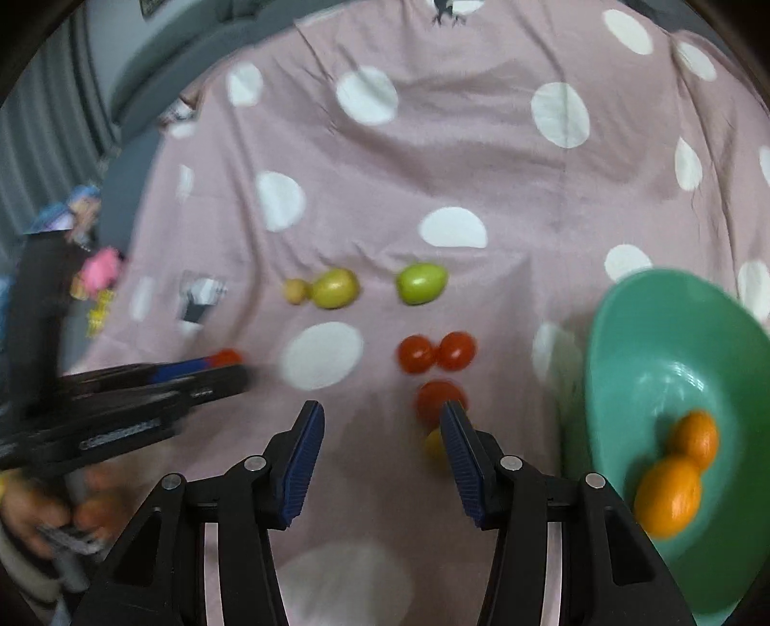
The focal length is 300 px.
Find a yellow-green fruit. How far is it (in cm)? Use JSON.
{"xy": [335, 290], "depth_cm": 26.0}
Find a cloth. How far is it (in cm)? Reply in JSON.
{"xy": [546, 150], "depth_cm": 22.5}
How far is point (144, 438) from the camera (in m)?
0.081
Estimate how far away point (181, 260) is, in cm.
28.8
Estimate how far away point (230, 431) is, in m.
0.195
